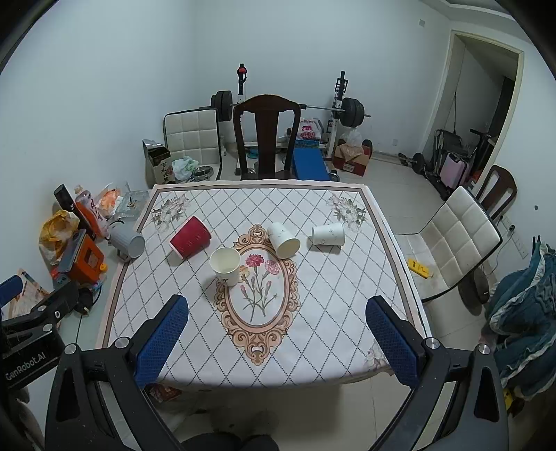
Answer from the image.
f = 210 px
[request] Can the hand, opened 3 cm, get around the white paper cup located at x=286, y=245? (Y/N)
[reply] N
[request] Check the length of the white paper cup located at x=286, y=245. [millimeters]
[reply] Somewhere around 106 mm.
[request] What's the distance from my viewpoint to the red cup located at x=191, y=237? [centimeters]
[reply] Roughly 56.7 cm from the viewpoint.
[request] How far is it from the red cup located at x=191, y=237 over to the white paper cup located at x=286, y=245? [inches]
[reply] Estimated: 10.4 in.
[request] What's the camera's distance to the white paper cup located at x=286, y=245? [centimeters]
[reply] Close to 57.5 cm.
